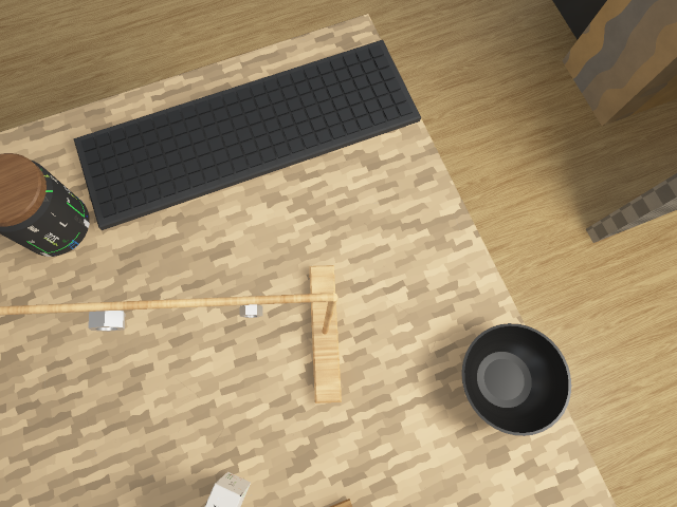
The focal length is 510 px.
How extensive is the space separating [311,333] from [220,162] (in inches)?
9.59

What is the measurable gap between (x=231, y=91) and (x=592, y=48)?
43.02 inches

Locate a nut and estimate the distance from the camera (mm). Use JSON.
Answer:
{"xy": [107, 320], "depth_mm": 397}

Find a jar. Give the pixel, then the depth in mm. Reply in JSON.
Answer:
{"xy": [26, 204], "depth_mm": 506}

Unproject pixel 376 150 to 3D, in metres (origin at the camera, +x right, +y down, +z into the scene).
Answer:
(0.049, -0.136, 0.679)

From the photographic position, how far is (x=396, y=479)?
570 millimetres

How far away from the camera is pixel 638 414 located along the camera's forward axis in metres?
1.223

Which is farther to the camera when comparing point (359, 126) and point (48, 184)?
point (359, 126)

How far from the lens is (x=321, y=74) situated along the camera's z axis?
687 mm

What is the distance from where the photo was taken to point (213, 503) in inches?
18.74

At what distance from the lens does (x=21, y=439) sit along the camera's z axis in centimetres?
55.7

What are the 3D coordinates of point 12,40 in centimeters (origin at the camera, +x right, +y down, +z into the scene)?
(-91.8, -60.0, 140.5)

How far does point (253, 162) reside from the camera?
25.45 inches

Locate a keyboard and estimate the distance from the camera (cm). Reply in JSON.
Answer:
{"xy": [242, 133], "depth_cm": 65.7}

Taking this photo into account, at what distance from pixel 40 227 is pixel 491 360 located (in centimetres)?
52.5

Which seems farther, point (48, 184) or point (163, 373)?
point (163, 373)

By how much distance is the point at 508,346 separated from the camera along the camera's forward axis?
0.609 meters

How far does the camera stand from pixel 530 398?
59.6 cm

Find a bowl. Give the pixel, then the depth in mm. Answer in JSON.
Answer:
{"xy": [516, 379], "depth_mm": 604}

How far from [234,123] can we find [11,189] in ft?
0.887
